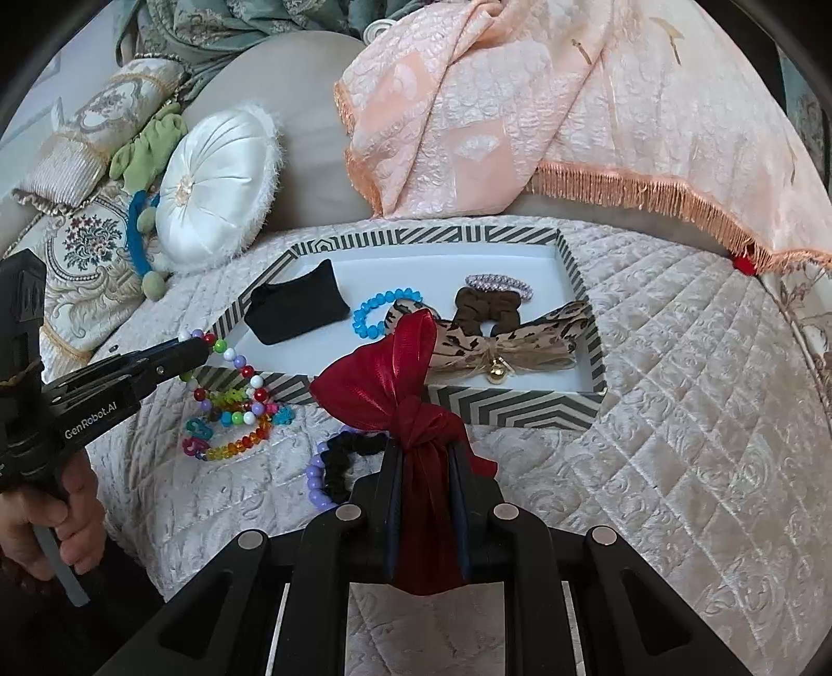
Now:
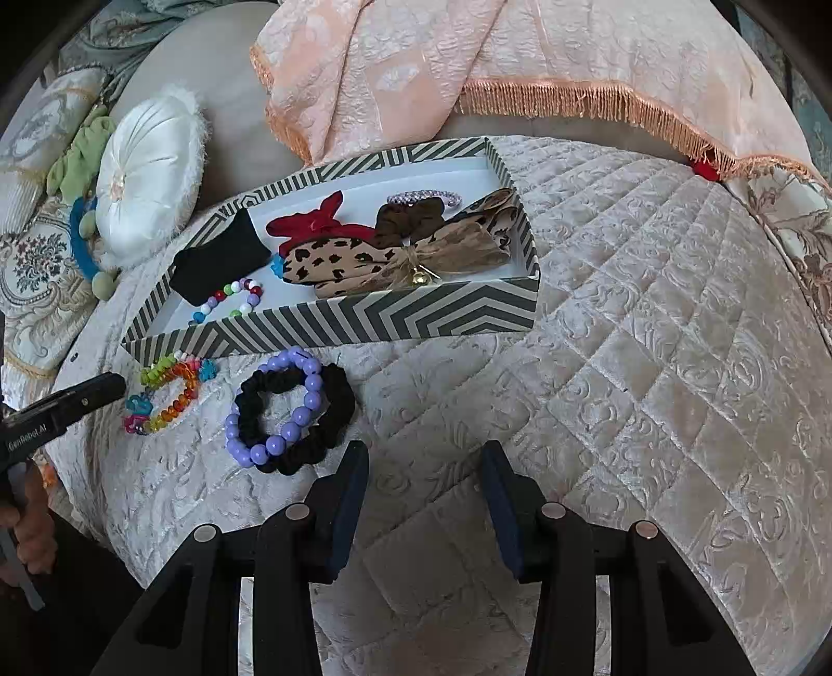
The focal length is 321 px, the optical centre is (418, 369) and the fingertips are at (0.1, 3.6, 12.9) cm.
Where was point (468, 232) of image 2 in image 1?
[543, 334]
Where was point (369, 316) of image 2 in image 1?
[460, 404]
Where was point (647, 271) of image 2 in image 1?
[684, 380]
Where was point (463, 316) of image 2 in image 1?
[538, 416]
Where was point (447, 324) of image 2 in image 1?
[523, 419]
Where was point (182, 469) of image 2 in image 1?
[250, 505]
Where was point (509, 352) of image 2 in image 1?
[569, 448]
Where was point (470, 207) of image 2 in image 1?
[550, 314]
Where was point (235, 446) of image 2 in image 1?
[320, 498]
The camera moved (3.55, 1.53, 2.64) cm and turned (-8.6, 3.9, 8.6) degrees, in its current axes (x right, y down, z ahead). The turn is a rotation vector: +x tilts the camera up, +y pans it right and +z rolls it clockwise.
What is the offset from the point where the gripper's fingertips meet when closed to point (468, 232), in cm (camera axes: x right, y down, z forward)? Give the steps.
In image 1: (543, 334)
Lens distortion: too large to triangulate
Depth ≈ 16.9 cm
Right of the camera ≈ 2.8 cm
Down from the camera ≈ -7.8 cm
From the fingertips = (right, down, depth) − fingertips = (2.8, -7.8, 16.9) − (0.1, 3.6, 12.9) = (2.7, -11.4, 4.0) cm
Between the fingers? no
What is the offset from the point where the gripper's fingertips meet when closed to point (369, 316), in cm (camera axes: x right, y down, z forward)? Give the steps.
In image 1: (460, 404)
Lens distortion: small
Without the rotation = (460, 404) rotated by (8.6, -3.9, -8.6) degrees = (439, 351)
Disparity in x = 439 − 369 = 70 px
Pixels from centre = 439 − 418 = 21 px
Depth = (focal length × move right − pixels from centre × move ahead) / disparity = (321 × 3.55 − 21 × 2.64) / 70 = (1139.55 − 55.44) / 70 = 1084.11 / 70 = 15.5 cm
Right of the camera = (x − centre x) × depth / focal length = (369 − 418) × 15.5 / 321 = -2.4 cm
Down from the camera = (y − centre y) × depth / focal length = (316 − 369) × 15.5 / 321 = -2.6 cm
From the fingertips = (right, down, depth) − fingertips = (-2.4, -2.6, 15.5) − (0.1, 3.6, 12.9) = (-2.5, -6.2, 2.6) cm
Between the fingers? no
